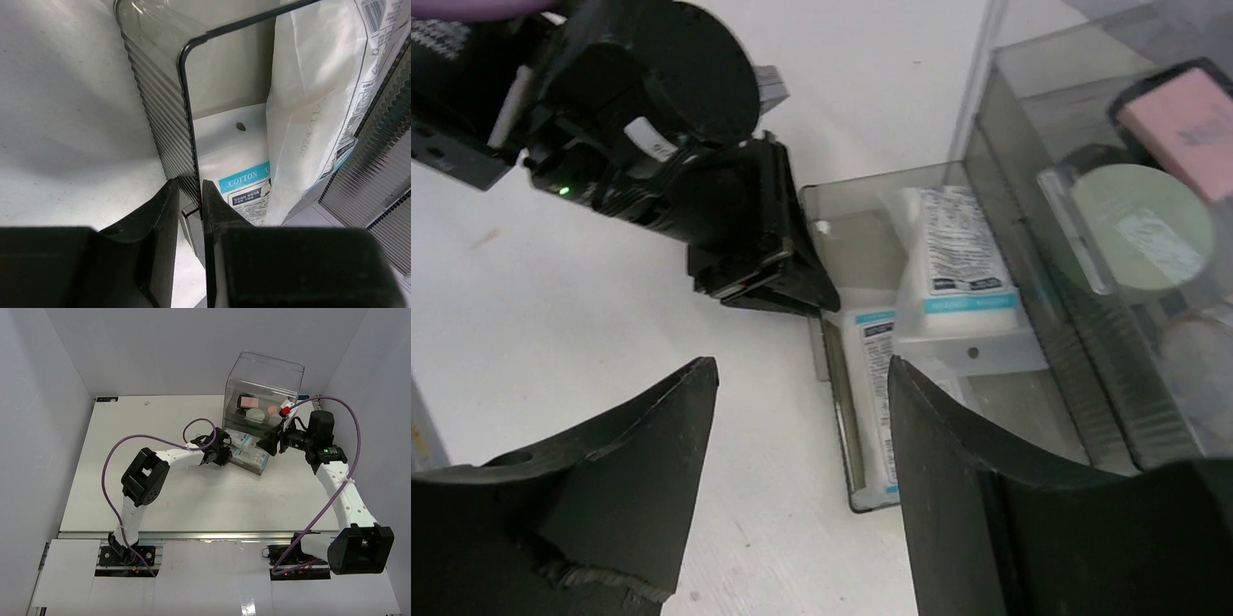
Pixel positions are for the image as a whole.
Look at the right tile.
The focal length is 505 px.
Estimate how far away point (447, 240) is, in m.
0.46
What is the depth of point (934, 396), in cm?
11.2
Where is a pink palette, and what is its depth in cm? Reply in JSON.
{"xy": [1189, 122], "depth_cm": 28.1}
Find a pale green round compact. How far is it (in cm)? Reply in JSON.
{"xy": [1129, 226], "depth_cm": 27.0}
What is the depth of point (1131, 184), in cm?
27.6
